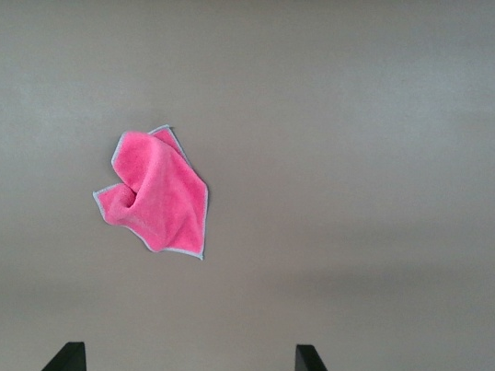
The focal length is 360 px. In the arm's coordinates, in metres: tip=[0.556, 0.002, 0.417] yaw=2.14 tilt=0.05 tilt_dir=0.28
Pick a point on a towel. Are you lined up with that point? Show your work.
Towel: pixel (158, 202)
Spot straight below the gripper: (211, 217)
Error right in the picture ≈ -0.080 m
Error up in the picture ≈ 0.030 m
Picture right, in the arm's axes = (cos(yaw), sin(yaw)) = (cos(2.14), sin(2.14)) = (-0.539, 0.842)
Picture up, in the arm's axes = (-sin(yaw), cos(yaw)) = (-0.842, -0.539)
Move = error right × picture right + error up × picture up = -0.080 × (-0.539, 0.842) + 0.030 × (-0.842, -0.539) = (0.018, -0.084) m
Goal = tip + move = (0.556, 0.002) + (0.018, -0.084) = (0.574, -0.082) m
Length of the move = √(0.018² + (-0.084)²) = 0.086 m
Lined up (within 0.02 m)? 0.086 ≥ 0.02, so no
